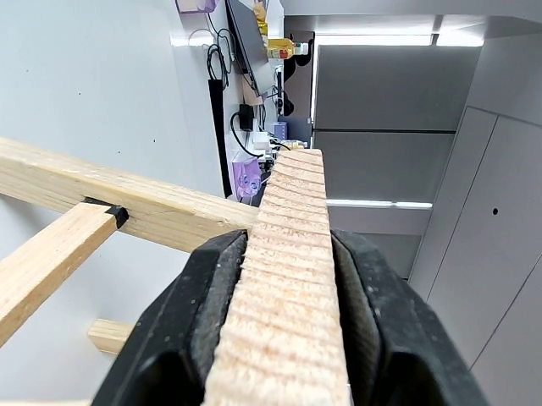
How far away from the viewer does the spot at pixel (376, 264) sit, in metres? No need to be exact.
0.07 metres, roughly.

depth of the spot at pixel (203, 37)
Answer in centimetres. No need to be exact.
Roughly 52 centimetres.

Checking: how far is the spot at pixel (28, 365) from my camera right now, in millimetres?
Roughly 198 millimetres.

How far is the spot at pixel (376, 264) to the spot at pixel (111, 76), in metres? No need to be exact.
It's about 0.34 metres.

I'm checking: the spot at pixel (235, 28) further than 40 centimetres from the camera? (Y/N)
Y

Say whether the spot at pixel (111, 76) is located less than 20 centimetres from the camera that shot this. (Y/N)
N

